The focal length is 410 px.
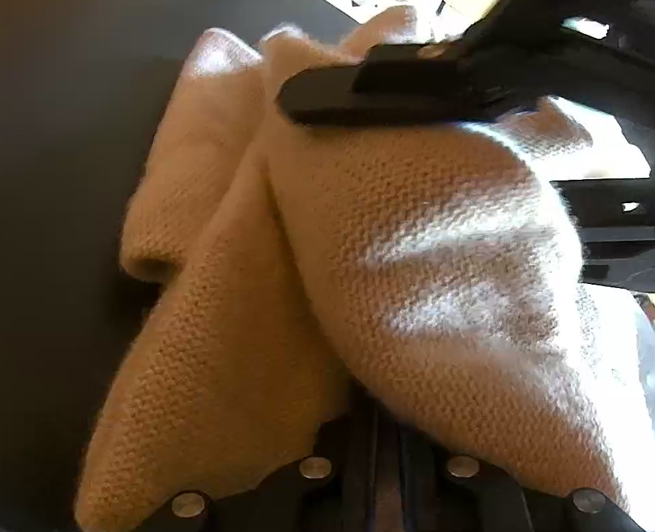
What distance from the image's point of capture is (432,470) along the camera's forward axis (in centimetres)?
7.7

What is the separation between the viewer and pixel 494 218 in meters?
0.082

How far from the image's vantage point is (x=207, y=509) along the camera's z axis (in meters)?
0.067

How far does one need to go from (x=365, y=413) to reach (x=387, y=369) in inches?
0.73

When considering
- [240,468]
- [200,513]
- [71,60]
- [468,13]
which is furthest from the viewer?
[468,13]

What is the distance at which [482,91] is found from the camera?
0.077 meters

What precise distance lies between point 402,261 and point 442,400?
1.19 inches

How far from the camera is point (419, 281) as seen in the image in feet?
0.275

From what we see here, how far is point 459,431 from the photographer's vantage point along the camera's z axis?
0.079 meters

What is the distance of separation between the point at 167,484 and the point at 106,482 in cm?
1.4

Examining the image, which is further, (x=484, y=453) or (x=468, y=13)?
(x=468, y=13)

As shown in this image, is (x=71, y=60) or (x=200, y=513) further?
(x=71, y=60)

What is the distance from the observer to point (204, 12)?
0.761ft

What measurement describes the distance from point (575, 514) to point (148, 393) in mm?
91

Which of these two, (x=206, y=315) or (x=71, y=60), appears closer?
(x=206, y=315)

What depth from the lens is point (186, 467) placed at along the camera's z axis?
0.266 ft

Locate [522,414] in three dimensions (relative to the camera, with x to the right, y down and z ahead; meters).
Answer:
(0.041, 0.032, 0.077)

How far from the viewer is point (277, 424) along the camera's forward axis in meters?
0.093

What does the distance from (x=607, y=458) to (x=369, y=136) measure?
0.301ft

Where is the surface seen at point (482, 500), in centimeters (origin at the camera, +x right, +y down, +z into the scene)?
(2.8, 4.4, 6.4)

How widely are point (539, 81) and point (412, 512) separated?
0.090 m

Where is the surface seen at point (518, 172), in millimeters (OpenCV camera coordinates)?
(40, -20, 80)

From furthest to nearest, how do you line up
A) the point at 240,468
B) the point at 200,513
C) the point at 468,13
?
the point at 468,13 → the point at 240,468 → the point at 200,513
